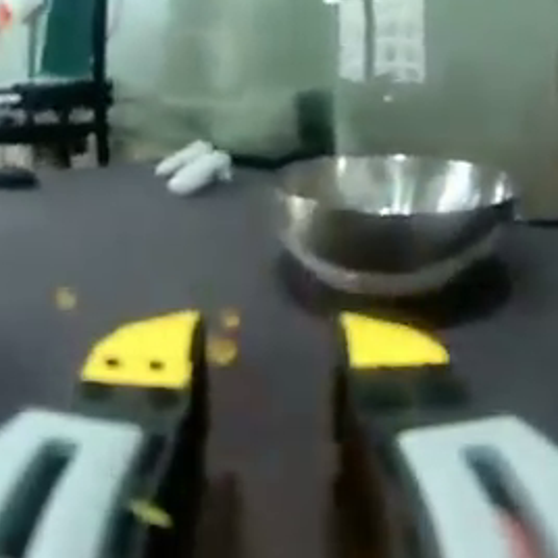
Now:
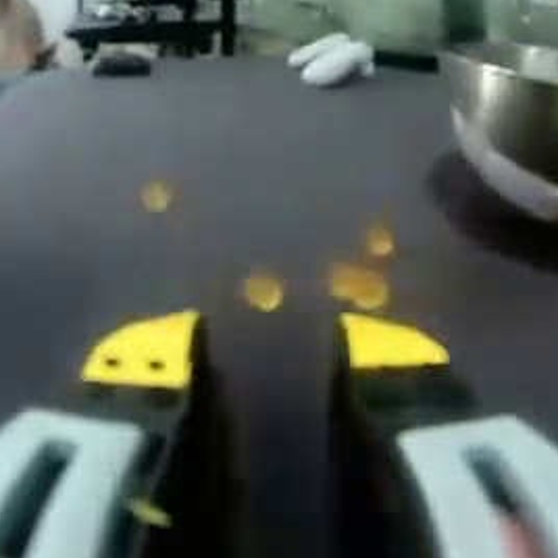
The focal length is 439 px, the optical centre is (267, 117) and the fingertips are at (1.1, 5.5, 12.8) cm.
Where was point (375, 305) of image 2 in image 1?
[227, 360]
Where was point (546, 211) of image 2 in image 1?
[352, 288]
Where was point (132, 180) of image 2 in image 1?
[39, 284]
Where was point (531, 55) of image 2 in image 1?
[342, 168]
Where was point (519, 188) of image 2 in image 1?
[331, 275]
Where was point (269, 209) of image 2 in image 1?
[145, 302]
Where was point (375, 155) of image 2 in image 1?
[228, 254]
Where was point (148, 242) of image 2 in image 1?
[59, 334]
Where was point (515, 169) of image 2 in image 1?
[324, 264]
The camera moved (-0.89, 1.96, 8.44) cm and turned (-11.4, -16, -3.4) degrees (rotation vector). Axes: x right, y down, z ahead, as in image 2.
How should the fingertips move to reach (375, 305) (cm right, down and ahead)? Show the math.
Match in image 1: (227, 360)
Lens distortion: too large to triangulate
Depth ≈ 16.4 cm
Right of the camera ≈ 4.4 cm
Down from the camera ≈ 7.7 cm
Offset = (right, down, depth) − fingertips = (4.4, 7.7, 16.4) − (1.1, 5.5, 12.8) = (3.3, 2.2, 3.6) cm
Between the fingers? no
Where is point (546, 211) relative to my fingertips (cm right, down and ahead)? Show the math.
Match in image 1: (352, 288)
Lens distortion: too large to triangulate
Depth ≈ 17.9 cm
Right of the camera ≈ 13.6 cm
Down from the camera ≈ 4.6 cm
Offset = (right, down, depth) − fingertips = (13.6, 4.6, 17.9) − (1.1, 5.5, 12.8) = (12.5, -0.9, 5.1) cm
Between the fingers? no
